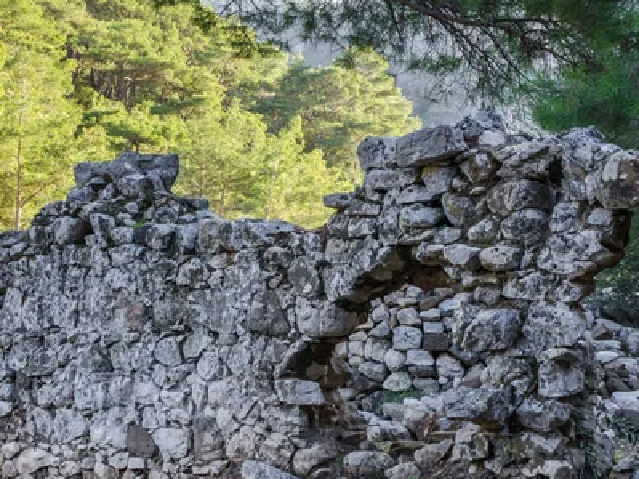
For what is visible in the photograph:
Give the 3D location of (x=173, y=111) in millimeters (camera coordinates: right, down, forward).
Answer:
(-3901, -3431, 27539)

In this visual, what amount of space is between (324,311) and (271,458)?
1.02m

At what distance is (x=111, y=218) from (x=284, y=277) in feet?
5.27

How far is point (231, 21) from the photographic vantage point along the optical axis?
7915 millimetres

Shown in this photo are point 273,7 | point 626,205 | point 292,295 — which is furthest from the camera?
point 273,7

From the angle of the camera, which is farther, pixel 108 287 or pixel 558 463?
pixel 108 287

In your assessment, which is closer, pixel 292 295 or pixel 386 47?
pixel 292 295

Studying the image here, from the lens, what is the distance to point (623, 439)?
7.14 meters

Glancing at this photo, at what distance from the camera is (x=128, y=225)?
7.35 metres

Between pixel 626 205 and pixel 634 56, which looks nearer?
pixel 626 205

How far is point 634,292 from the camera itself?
12643mm

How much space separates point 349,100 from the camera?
3229 centimetres

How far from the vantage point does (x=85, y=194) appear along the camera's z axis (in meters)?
7.73

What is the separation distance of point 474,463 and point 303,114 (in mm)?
26208

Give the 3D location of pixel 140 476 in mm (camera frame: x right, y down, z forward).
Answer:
(-1219, 1612, 6965)

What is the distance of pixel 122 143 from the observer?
24.7 meters

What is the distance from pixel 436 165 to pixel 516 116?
2.58m

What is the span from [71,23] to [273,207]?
9693 millimetres

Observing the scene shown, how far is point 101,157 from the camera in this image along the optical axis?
2298 centimetres

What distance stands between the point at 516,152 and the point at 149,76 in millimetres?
24718

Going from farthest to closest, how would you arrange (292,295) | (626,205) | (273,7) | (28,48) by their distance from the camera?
(28,48), (273,7), (292,295), (626,205)

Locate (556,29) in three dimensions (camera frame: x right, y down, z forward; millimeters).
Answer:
(1641, -1452, 7059)

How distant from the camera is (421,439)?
6611 mm
